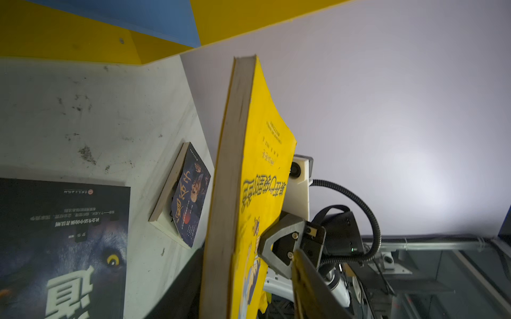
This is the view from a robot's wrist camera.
### Which of the two, the cover seen at (194, 181) or the book seen at (64, 222), is closer to the fingers of the gripper?
The book

